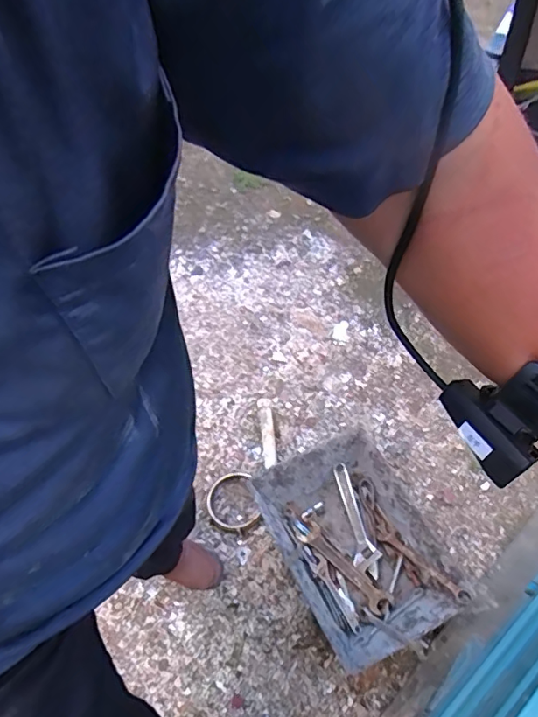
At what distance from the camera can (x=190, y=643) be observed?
1.043 meters

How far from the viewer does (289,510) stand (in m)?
1.168

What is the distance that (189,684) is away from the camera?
3.255 feet

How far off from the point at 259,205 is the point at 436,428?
3.345ft

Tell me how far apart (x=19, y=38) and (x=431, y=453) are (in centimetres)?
125.0

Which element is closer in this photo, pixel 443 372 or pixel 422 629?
pixel 422 629

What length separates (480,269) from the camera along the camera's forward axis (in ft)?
0.834

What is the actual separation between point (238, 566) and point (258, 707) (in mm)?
301

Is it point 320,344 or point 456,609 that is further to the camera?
point 320,344

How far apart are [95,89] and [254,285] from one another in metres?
1.509

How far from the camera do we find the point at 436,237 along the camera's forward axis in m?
0.264

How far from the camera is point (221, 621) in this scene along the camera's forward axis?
1065 millimetres

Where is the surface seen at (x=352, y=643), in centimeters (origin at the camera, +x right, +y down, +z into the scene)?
(17.8, 60.3, 98.4)

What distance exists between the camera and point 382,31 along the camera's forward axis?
206 millimetres

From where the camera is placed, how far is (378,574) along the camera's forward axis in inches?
41.78

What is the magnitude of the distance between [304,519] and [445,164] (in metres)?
1.023

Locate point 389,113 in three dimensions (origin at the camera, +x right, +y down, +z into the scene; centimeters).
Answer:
(5.0, -9.6, 22.2)

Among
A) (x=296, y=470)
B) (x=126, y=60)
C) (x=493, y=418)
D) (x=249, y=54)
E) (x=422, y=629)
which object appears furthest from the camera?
(x=296, y=470)

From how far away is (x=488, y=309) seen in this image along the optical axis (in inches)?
10.19

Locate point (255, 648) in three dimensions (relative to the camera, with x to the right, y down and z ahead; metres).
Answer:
(-0.028, 0.629, 1.024)

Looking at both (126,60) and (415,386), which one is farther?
(415,386)

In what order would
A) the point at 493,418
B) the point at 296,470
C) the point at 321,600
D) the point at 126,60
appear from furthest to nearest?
1. the point at 296,470
2. the point at 321,600
3. the point at 493,418
4. the point at 126,60

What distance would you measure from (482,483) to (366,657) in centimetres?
51.8
